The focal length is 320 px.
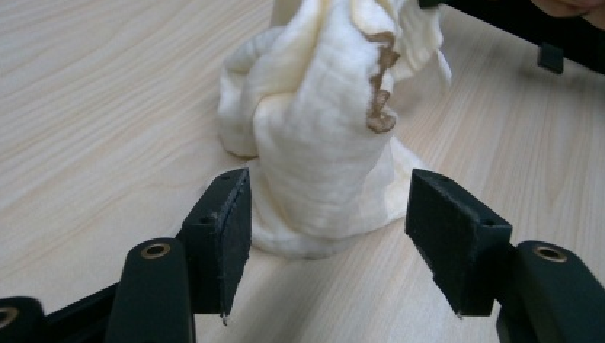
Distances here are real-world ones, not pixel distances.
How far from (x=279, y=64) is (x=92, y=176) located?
0.105 meters

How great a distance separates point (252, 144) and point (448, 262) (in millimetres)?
106

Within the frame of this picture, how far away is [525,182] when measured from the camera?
19.9 centimetres

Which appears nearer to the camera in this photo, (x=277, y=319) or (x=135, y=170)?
(x=277, y=319)

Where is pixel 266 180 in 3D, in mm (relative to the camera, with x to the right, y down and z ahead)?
(-15, 4, 130)

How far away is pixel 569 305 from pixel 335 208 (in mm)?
86

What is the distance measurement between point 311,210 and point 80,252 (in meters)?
0.098

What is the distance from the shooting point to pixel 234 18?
0.821 feet

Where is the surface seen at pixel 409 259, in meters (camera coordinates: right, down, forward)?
(0.052, 0.043, 0.154)

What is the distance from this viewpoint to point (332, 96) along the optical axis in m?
0.114

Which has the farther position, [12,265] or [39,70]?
[39,70]

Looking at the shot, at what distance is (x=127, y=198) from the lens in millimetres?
147

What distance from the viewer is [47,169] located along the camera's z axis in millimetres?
149

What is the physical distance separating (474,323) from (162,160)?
0.169 metres

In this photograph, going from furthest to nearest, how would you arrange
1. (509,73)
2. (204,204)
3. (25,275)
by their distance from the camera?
(509,73), (25,275), (204,204)

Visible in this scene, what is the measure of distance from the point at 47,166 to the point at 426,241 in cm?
17.0

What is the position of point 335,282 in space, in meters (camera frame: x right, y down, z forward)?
(0.015, 0.050, 0.141)

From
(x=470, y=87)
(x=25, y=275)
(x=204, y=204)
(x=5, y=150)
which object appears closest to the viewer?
(x=204, y=204)

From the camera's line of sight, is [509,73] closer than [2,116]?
No

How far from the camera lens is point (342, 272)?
0.474ft

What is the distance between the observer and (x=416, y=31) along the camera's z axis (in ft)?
0.577

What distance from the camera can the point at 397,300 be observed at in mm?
141

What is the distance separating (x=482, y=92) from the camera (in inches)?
9.76
